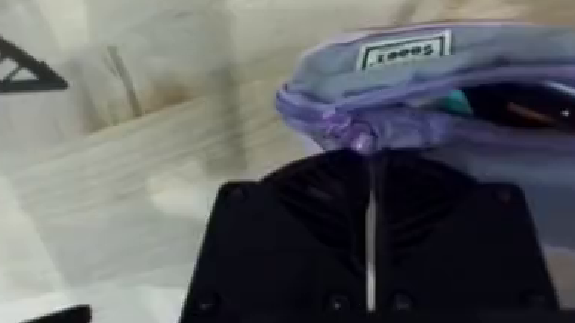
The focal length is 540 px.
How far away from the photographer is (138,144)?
340mm

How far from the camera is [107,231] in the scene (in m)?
0.363

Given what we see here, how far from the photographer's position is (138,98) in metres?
0.334

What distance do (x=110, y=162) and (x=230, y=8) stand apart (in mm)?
125

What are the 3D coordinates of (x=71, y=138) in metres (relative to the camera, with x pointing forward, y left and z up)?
(0.360, 0.132, 0.015)

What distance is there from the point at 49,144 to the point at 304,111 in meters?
0.214

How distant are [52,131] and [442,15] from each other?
0.832 ft

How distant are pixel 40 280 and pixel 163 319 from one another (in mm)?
95

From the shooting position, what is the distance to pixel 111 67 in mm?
338

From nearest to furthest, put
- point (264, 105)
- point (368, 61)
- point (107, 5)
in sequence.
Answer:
point (368, 61) → point (264, 105) → point (107, 5)

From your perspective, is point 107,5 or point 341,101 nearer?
point 341,101

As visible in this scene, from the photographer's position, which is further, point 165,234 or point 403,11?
point 165,234

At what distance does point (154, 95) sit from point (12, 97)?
108mm

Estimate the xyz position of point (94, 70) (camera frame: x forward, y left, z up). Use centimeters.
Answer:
(34.3, 11.5, 5.6)

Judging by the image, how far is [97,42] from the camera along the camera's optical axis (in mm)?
339

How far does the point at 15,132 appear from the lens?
1.241 feet

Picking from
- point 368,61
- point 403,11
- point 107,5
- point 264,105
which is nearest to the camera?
point 368,61

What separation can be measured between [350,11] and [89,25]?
164mm

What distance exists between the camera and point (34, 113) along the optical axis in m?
0.369

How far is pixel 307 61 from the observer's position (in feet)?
0.794

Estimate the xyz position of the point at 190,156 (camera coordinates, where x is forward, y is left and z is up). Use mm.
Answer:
(327, 55, 4)

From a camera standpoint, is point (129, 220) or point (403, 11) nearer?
point (403, 11)

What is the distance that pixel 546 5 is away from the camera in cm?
23.1
